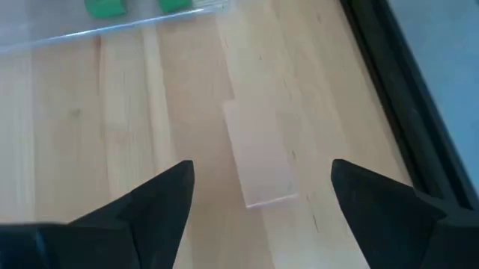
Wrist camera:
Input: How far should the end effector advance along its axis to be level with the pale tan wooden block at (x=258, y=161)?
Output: 3.8cm.
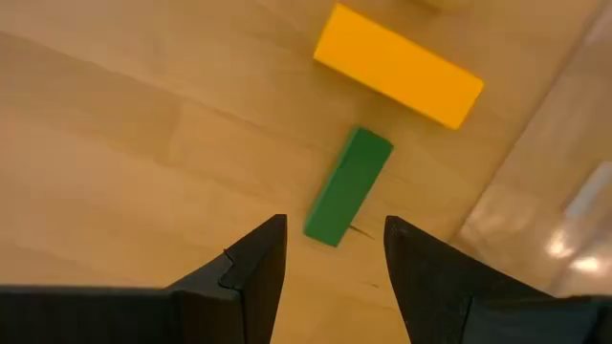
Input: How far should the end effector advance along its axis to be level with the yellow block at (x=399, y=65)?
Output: 9.5cm.
